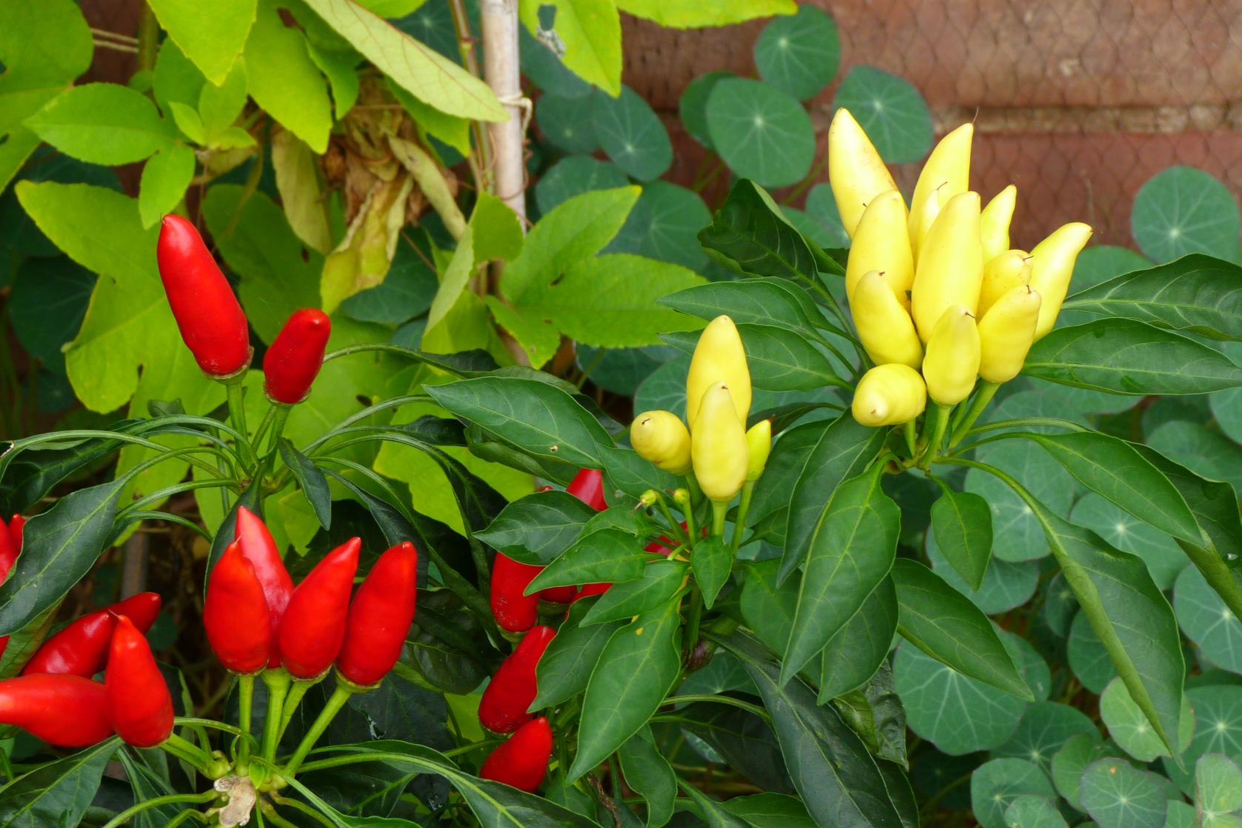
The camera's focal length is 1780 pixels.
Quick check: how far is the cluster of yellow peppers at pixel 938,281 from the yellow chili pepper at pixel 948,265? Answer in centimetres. 0.4 centimetres
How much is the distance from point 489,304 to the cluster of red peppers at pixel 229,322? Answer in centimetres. 19.7 centimetres
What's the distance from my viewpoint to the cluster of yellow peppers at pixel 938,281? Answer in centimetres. 40.0 centimetres
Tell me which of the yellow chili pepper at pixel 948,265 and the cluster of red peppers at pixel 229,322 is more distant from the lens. The cluster of red peppers
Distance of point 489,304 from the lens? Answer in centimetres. 65.6 centimetres
